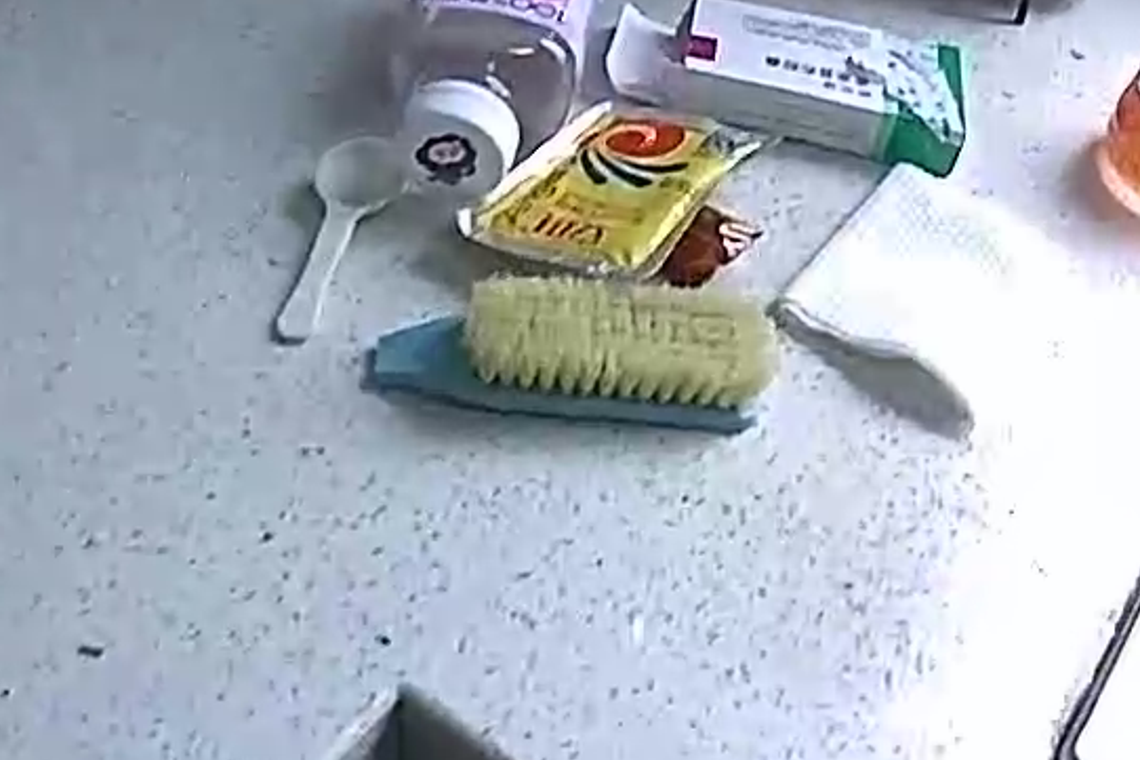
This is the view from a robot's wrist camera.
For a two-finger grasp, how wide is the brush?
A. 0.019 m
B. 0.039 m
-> B.
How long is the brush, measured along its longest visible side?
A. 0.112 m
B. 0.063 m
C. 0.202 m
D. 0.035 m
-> A.
